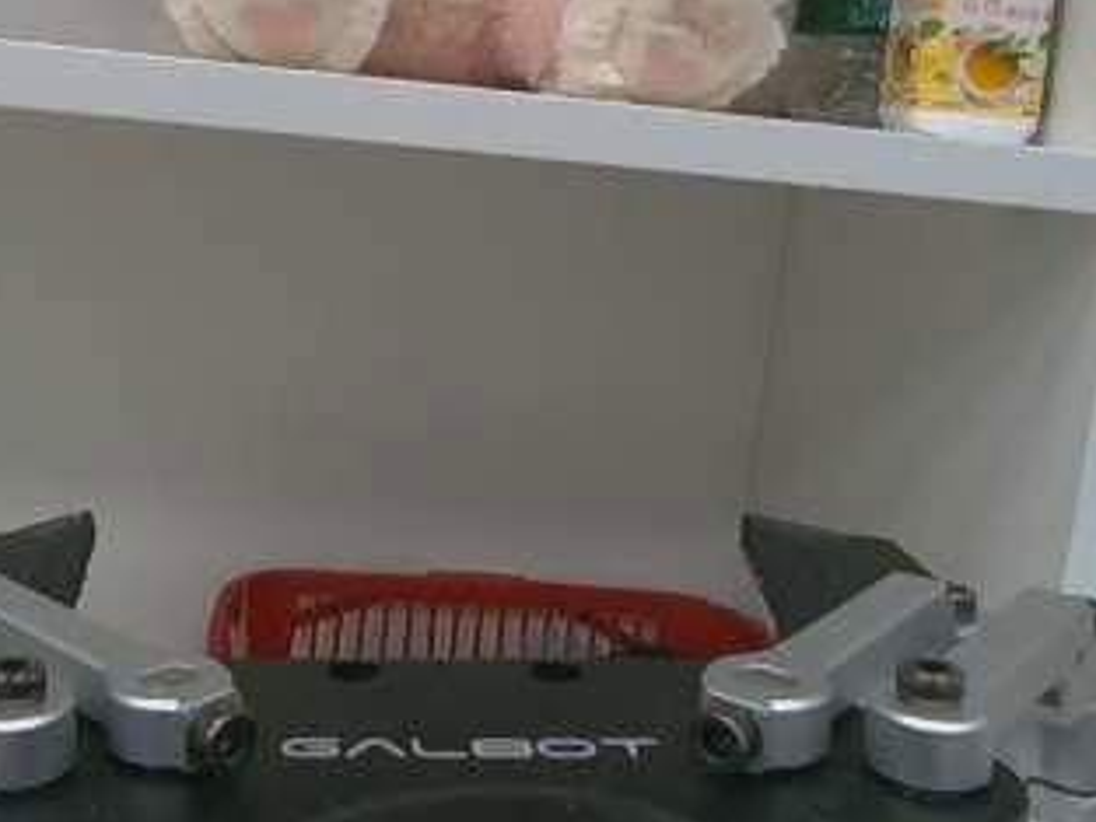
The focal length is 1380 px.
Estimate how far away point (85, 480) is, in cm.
63.2
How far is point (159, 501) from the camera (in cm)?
63.6
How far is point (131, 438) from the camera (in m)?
0.632
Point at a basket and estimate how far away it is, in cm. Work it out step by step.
Pixel: (288, 610)
Edge pixels: (211, 615), (740, 615)
Span in pixels = 740 - 211 = 529 px
True span ≈ 24.7 cm
Depth = focal length × true span / span in pixels = 1380 × 24.7 / 529 = 64.4 cm
